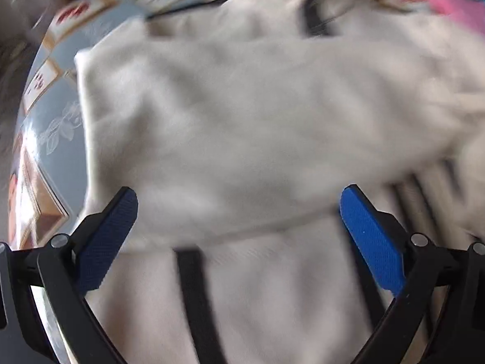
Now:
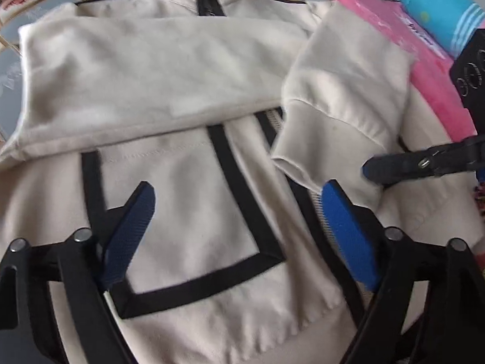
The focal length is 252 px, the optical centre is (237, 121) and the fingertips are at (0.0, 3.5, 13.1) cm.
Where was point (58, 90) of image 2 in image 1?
[134, 153]
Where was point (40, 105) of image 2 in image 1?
[111, 178]
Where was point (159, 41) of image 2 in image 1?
[262, 75]
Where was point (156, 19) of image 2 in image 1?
[253, 43]
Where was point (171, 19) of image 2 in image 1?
[273, 42]
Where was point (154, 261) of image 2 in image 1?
out of view
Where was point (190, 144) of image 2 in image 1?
[316, 236]
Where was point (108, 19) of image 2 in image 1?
[191, 43]
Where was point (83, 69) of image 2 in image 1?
[166, 119]
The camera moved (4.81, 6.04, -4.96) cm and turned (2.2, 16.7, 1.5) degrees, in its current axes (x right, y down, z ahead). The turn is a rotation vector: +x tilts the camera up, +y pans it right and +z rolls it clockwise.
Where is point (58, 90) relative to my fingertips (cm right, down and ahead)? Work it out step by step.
In image 1: (134, 153)
Lens distortion: too large to triangulate
Depth by eye ~ 18.5 cm
Right of the camera ~ -16.2 cm
Down from the camera ~ -2.8 cm
Offset = (right, down, depth) - fingertips = (-16.2, -2.8, 18.5) - (0.0, 3.5, 13.1) = (-16.2, -6.3, 5.4) cm
Between the fingers? no
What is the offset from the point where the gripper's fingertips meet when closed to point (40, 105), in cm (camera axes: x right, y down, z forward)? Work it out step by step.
In image 1: (111, 178)
Lens distortion: too large to triangulate
Depth by eye ~ 16.5 cm
Right of the camera ~ -16.8 cm
Down from the camera ~ -1.3 cm
Offset = (right, down, depth) - fingertips = (-16.8, -1.3, 16.5) - (0.0, 3.5, 13.1) = (-16.8, -4.8, 3.4) cm
Between the fingers? no
